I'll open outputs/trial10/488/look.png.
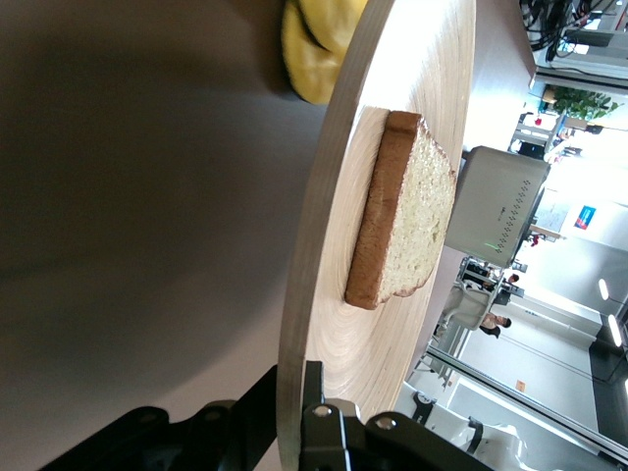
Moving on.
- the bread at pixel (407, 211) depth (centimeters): 19.6
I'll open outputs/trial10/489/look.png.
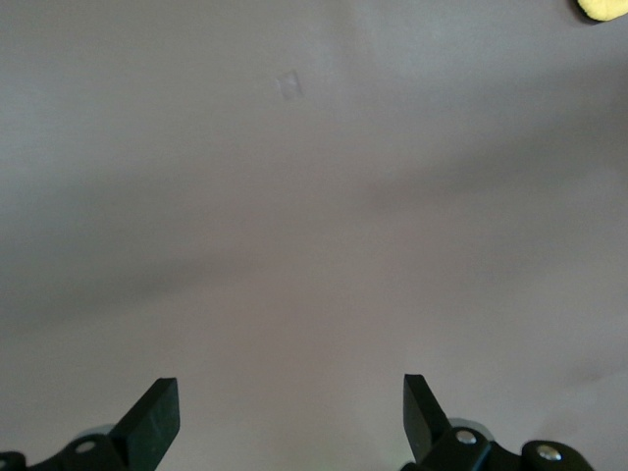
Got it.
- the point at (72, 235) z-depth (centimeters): 42.0
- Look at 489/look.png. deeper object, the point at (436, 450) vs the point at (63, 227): point at (63, 227)
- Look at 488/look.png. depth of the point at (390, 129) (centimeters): 18.0
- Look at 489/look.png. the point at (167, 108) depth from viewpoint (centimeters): 40.0
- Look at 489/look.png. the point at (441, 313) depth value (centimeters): 55.5
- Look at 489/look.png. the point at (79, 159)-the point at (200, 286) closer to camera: point at (79, 159)
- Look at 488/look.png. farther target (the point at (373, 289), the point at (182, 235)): point at (182, 235)
